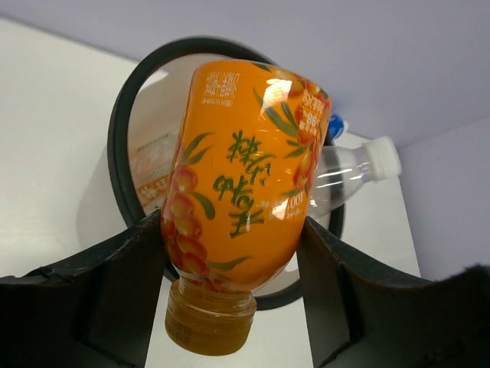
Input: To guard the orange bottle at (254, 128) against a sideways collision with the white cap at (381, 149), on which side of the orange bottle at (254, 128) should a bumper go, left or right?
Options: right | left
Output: right
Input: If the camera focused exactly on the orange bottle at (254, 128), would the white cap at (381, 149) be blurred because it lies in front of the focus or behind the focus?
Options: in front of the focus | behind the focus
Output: behind the focus
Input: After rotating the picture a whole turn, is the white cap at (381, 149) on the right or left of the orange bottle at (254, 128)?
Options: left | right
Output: right
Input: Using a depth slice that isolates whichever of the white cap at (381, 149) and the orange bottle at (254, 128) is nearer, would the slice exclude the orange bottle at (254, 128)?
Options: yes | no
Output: no
